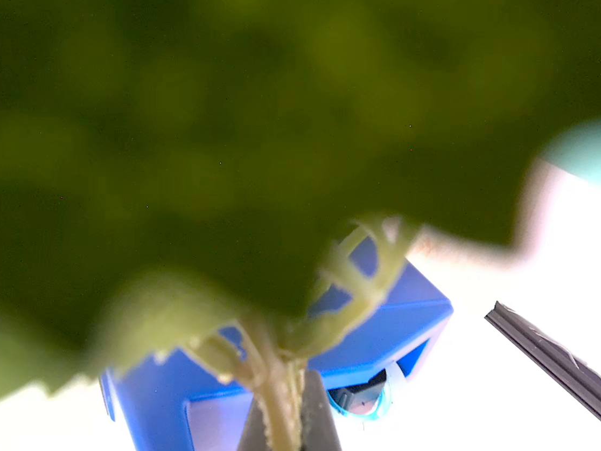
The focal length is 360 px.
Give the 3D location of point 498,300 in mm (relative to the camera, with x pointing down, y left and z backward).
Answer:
(119, -343, -660)

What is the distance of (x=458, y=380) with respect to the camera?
0.671 metres

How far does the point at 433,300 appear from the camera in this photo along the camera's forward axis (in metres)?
0.192

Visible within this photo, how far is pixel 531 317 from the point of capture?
66.0 cm

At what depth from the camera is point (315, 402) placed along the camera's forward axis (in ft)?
0.223

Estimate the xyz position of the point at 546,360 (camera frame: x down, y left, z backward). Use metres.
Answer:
(0.211, -0.413, -0.652)

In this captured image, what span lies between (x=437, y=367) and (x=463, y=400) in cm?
6.0

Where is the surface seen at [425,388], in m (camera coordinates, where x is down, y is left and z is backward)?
(0.265, -0.216, -0.668)

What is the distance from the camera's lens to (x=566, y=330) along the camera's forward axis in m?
0.616

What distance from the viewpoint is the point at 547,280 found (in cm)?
57.8

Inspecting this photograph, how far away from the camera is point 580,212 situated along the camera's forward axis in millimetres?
468

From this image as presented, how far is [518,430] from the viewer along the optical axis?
2.021ft

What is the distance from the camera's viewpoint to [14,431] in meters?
0.149
